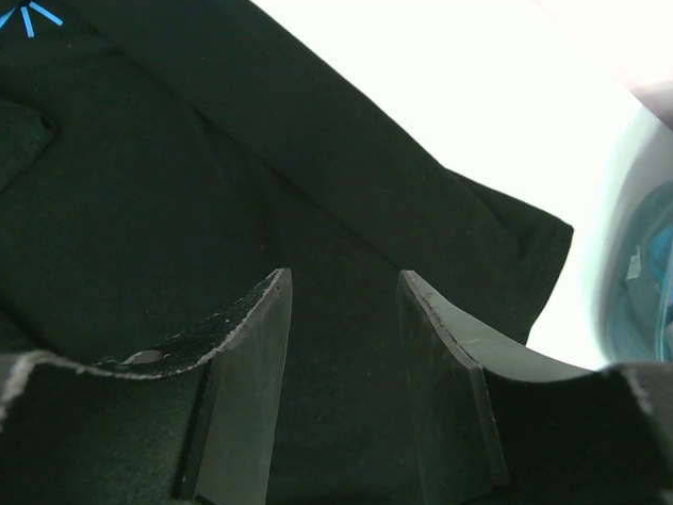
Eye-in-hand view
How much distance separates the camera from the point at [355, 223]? Around 32.5 cm
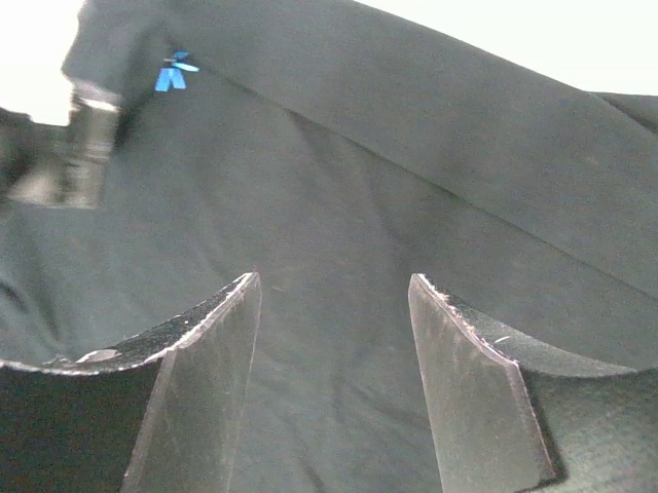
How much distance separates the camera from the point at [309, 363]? Around 31.5 cm
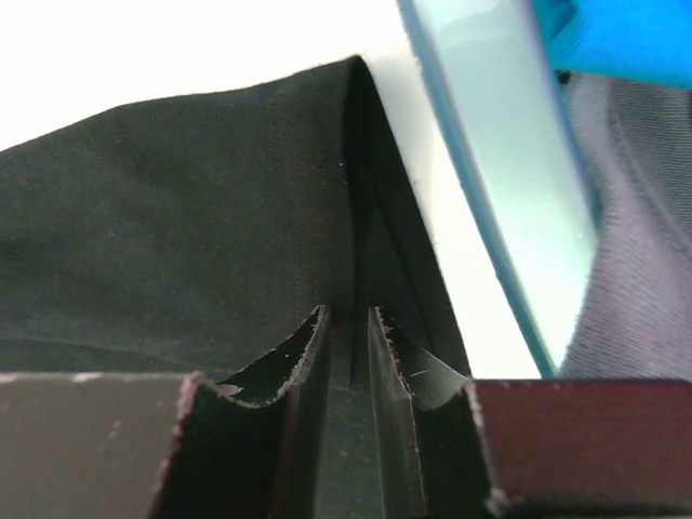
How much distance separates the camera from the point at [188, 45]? Around 13.5 cm
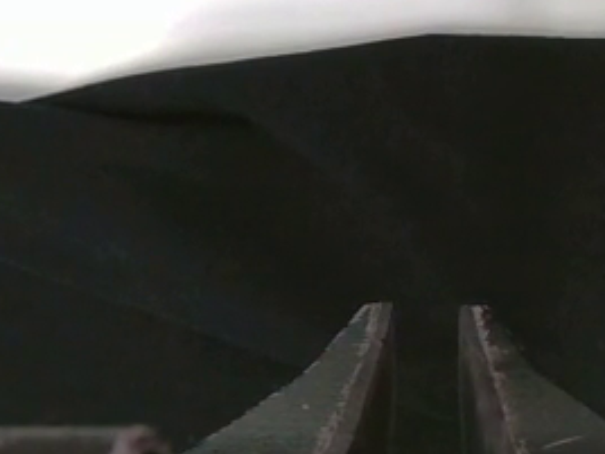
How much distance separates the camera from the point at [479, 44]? Around 22.2 cm
